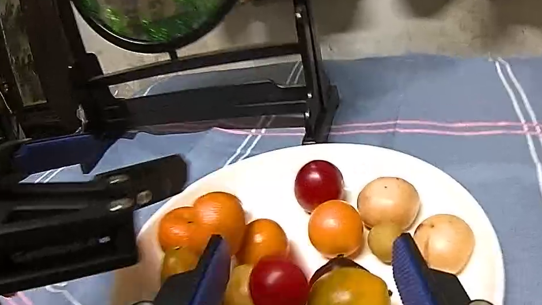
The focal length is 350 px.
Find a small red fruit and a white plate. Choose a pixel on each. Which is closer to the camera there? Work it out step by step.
Small red fruit: at (318, 182), depth ≈ 26.6 cm
White plate: at (261, 182), depth ≈ 30.7 cm
Compare the depths: 26.6 < 30.7
Answer: small red fruit
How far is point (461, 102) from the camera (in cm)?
36.8
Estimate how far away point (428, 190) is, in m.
0.250
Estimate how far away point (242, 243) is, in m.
0.219
